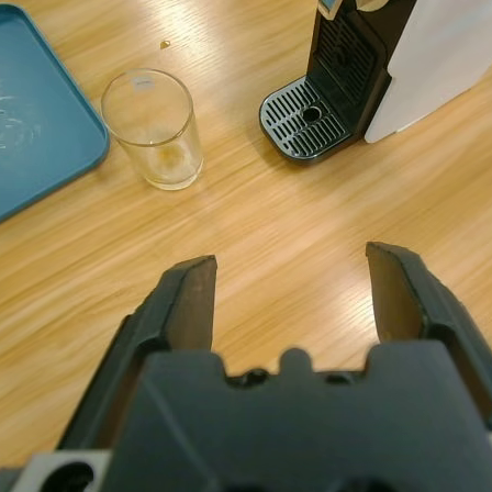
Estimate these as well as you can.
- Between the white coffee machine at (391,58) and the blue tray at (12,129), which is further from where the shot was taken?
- the blue tray
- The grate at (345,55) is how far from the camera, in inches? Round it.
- 11 inches
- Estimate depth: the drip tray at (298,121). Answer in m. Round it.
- 0.34 metres
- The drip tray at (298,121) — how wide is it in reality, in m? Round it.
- 0.07 metres
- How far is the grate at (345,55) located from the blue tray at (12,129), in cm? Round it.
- 34 centimetres
